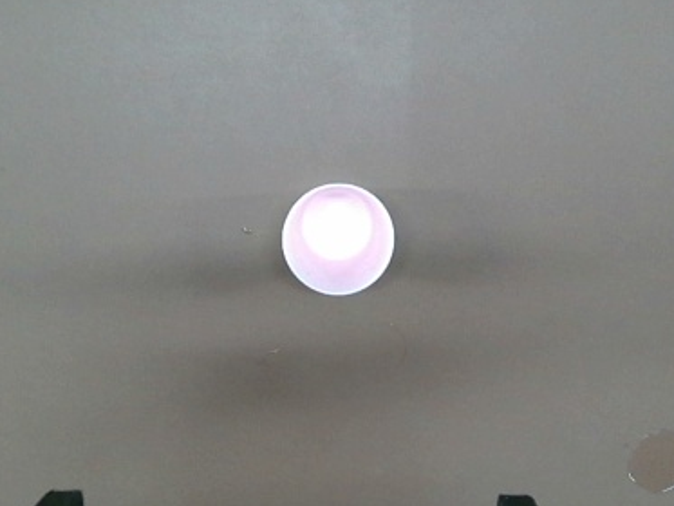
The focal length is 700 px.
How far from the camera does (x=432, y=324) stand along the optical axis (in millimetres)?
572

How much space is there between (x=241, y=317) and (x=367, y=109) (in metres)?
0.19

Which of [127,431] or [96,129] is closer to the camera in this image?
[96,129]

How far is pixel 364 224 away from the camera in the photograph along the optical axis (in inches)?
21.43

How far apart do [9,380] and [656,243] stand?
0.54 meters

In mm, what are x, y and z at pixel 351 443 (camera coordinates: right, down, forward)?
(12, 160, 588)

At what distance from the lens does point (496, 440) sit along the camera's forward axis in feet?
1.94

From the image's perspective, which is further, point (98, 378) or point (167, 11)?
point (98, 378)

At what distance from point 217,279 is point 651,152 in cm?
35.9

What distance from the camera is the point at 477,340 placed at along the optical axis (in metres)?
0.58

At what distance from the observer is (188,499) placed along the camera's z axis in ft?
1.94

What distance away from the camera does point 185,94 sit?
21.03 inches

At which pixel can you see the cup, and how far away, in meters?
[338,239], 0.549 meters

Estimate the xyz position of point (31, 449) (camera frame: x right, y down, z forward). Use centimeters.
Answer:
(-25.4, 16.3, 58.1)

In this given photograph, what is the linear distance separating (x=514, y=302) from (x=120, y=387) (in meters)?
0.33

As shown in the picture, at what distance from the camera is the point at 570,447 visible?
595 mm

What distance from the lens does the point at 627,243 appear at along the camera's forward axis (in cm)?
56.5

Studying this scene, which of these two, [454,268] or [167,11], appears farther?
[454,268]
